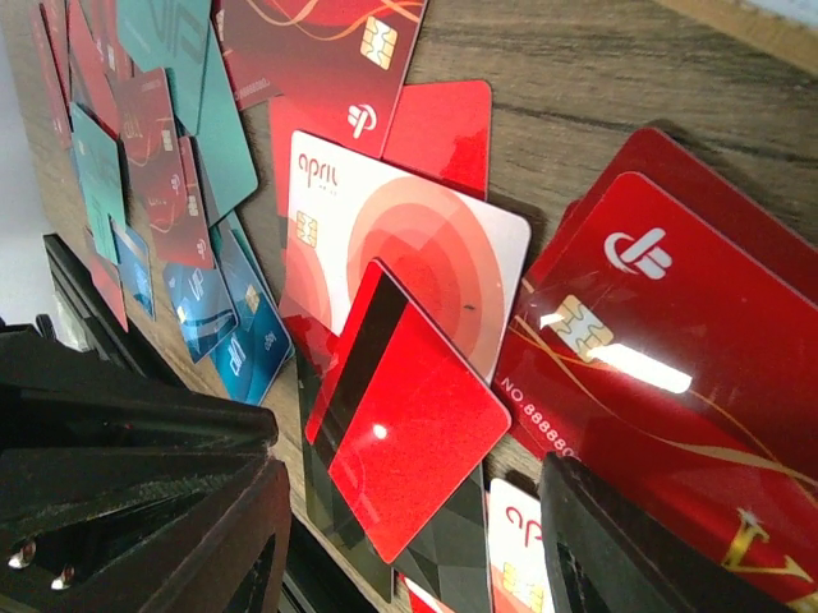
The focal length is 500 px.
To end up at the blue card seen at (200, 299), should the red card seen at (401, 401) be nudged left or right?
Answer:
Left.
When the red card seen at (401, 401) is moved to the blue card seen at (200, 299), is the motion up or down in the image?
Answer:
Up.
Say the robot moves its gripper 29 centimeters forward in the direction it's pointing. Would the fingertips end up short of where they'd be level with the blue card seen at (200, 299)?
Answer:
No.
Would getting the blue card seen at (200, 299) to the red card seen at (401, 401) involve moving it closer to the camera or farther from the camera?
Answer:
Closer.
